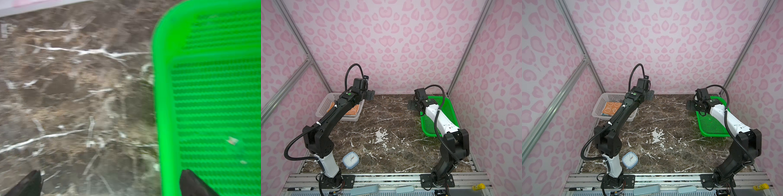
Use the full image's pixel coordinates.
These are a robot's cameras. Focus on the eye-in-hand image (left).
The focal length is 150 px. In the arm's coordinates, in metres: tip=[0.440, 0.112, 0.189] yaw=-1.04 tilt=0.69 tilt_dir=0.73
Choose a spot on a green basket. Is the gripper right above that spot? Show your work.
Green basket: pixel (159, 77)
Spot straight below the gripper: (124, 146)
Offset right in the image ≈ 0.051 m
Offset up in the image ≈ 0.087 m
Image right, in the arm's axes = (cos(yaw), sin(yaw)) = (cos(-1.04), sin(-1.04)) = (0.506, -0.862)
Image up, in the arm's axes = (-sin(yaw), cos(yaw)) = (0.862, 0.506)
Move = offset right × image right + offset up × image up = 0.051 × (0.506, -0.862) + 0.087 × (0.862, 0.506) = (0.101, 0.000) m
Target = tip + move = (0.440, 0.112) + (0.101, 0.000) = (0.541, 0.112) m
Distance to move = √(0.101² + 0.000²) = 0.101 m
Lined up (within 0.02 m)? 0.101 ≥ 0.02, so no
